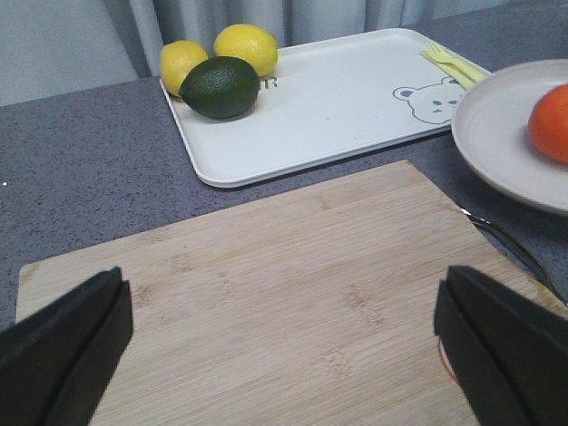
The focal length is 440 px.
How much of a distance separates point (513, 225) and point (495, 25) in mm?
478

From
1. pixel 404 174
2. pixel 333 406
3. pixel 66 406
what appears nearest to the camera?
pixel 66 406

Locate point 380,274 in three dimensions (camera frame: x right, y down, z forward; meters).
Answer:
(0.067, 0.042, 0.312)

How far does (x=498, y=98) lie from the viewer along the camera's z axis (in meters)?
0.432

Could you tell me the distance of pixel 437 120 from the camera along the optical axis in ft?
1.571

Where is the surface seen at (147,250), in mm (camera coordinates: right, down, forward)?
(-102, 28, 335)

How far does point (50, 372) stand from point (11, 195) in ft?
1.328

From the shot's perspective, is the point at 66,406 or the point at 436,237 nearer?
the point at 66,406

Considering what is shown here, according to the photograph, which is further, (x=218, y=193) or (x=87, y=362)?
(x=218, y=193)

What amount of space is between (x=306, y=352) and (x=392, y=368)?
5.0 cm

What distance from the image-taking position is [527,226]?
0.360m

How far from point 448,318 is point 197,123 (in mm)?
430

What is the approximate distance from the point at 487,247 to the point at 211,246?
201mm

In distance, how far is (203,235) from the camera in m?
0.345

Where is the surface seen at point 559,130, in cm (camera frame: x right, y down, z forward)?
(21.9, -6.6, 35.5)

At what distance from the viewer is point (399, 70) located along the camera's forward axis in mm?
576

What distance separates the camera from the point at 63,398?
80 millimetres

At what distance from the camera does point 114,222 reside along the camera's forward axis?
0.382 meters

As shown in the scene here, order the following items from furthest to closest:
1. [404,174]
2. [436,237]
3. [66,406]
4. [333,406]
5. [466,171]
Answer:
[466,171] → [404,174] → [436,237] → [333,406] → [66,406]

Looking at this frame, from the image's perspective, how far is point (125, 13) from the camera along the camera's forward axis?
55.9cm

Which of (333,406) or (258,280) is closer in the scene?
(333,406)

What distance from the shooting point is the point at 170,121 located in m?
0.505

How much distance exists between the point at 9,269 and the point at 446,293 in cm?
34.8
